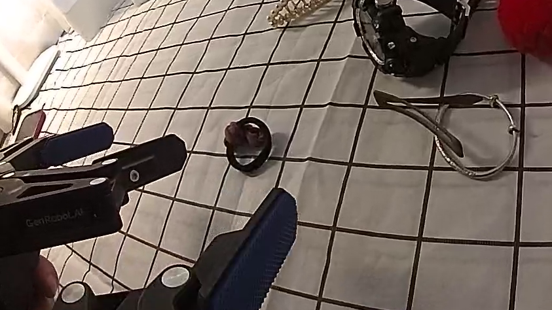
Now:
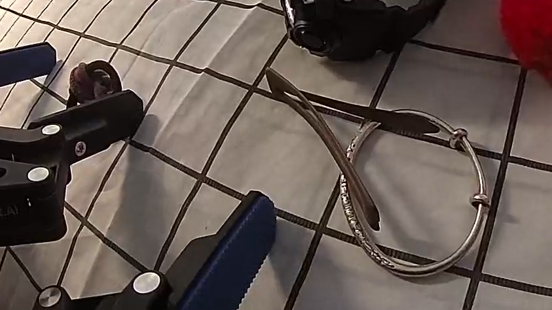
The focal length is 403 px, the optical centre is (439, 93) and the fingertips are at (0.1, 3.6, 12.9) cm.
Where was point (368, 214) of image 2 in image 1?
[454, 152]
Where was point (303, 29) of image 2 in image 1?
[391, 63]
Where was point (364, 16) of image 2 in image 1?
[424, 47]
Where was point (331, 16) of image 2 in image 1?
[406, 52]
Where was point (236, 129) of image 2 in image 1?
[363, 131]
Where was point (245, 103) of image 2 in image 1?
[364, 115]
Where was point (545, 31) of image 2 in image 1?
[526, 30]
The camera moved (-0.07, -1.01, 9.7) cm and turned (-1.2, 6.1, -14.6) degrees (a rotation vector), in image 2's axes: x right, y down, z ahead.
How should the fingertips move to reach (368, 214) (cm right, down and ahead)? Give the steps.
Same point in image 1: (454, 152)
Lens distortion: small
Without the rotation = (454, 152) rotated by (1.2, -6.1, 14.6) degrees = (397, 140)
Shift in y = 140 − 214 = -74 px
Pixels from centre = 140 − 93 = 47 px
Depth = (focal length × move down − pixels from centre × move ahead) / shift = (403 × (-1.01) − 47 × 9.7) / (-74) = (-407.03 − 455.9) / (-74) = -862.93 / (-74) = 11.7 cm
Right of the camera ≈ -2.2 cm
Down from the camera ≈ 3.7 cm
Offset = (right, down, depth) − fingertips = (-2.2, 3.7, 11.7) − (0.1, 3.6, 12.9) = (-2.3, 0.1, -1.2) cm
Between the fingers? maybe
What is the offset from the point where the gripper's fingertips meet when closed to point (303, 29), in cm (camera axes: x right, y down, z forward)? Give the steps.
Same point in image 1: (391, 63)
Lens distortion: too large to triangulate
Estimated depth ≈ 12.3 cm
Right of the camera ≈ -4.4 cm
Down from the camera ≈ -2.1 cm
Offset = (right, down, depth) − fingertips = (-4.4, -2.1, 12.3) − (0.1, 3.6, 12.9) = (-4.5, -5.7, -0.6) cm
Between the fingers? no
